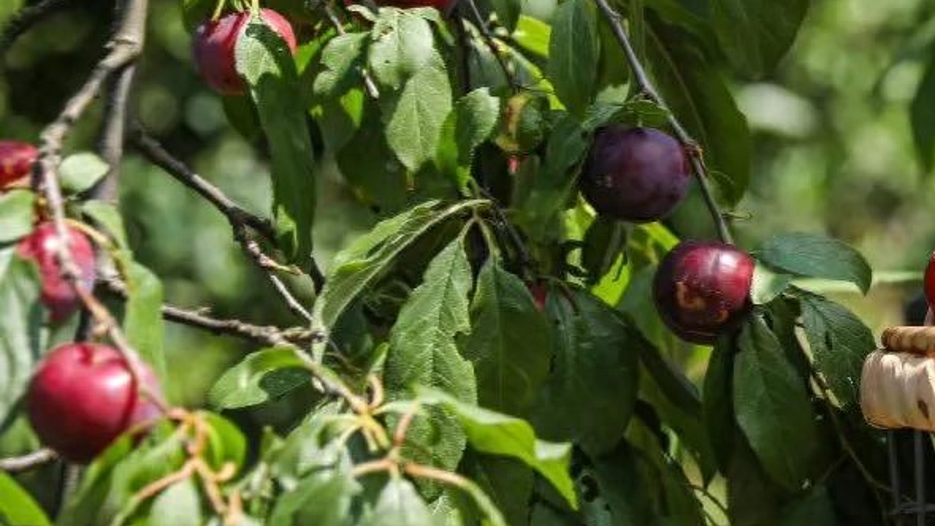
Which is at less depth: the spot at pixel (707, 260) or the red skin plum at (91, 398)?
The red skin plum at (91, 398).
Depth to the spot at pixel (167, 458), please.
113 cm.
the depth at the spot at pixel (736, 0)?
140 cm.
